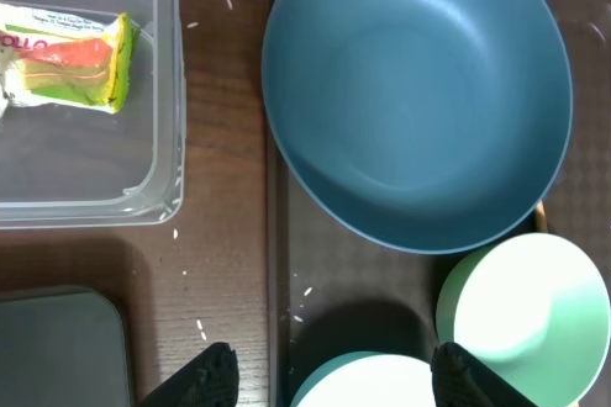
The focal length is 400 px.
- To get the bowl at 522,306 out of the picture by the longest sideways route, do I slide it left or right?
- Left
- Would rotating the camera to the left push the bowl at 522,306 further from the centre of view?
- Yes
